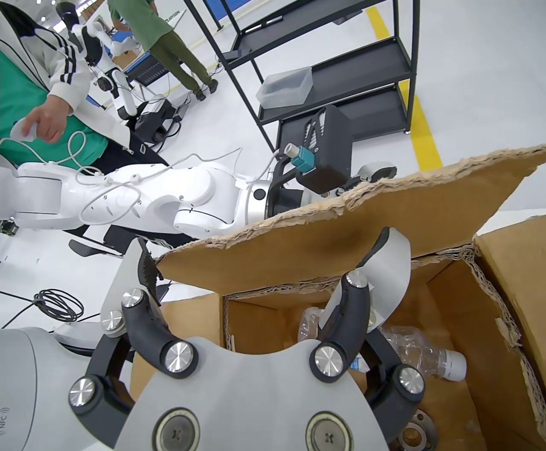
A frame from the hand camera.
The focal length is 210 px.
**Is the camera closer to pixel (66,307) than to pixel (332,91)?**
yep

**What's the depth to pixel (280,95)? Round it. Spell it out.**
one hundred eleven centimetres

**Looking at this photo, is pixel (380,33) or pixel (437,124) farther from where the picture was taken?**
pixel (380,33)

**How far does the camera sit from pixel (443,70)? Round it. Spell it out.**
one hundred fourteen centimetres

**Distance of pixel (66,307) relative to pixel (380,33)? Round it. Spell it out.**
two hundred sixty centimetres

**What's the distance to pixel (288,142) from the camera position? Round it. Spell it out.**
one hundred forty-four centimetres

